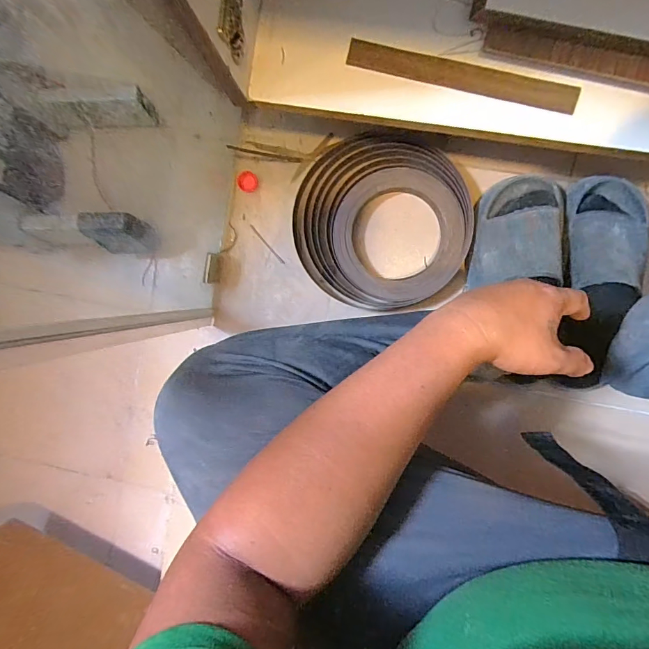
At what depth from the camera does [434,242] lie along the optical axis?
1.903 feet

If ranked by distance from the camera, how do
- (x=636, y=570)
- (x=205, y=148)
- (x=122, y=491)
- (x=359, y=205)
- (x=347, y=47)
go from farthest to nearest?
(x=122, y=491) → (x=205, y=148) → (x=359, y=205) → (x=347, y=47) → (x=636, y=570)

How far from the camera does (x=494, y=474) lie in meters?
0.584

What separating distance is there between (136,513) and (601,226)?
2.824ft

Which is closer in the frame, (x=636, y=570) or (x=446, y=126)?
(x=636, y=570)

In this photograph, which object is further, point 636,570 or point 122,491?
point 122,491

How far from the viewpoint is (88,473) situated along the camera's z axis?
0.689 m

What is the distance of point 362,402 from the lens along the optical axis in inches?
11.30

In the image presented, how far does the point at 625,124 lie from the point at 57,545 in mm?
991

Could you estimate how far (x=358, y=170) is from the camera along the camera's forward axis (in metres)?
0.567

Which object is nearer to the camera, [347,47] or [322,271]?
[347,47]

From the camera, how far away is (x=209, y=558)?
0.246 m

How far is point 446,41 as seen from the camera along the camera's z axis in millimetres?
431

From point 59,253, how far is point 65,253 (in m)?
0.010

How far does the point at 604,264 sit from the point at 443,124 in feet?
0.858

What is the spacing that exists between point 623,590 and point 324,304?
0.456 metres

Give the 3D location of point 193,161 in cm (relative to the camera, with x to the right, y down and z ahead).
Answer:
(-21.4, -26.6, 64.8)

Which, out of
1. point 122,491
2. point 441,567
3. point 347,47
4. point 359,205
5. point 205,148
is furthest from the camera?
point 122,491

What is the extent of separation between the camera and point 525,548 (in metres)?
0.291

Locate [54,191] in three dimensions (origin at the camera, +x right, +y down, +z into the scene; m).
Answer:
(-0.431, -0.212, 0.634)

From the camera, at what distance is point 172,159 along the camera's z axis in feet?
2.111

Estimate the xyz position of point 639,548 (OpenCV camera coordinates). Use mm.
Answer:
(213, 151, 268)

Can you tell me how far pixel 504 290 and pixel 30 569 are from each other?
80.7cm
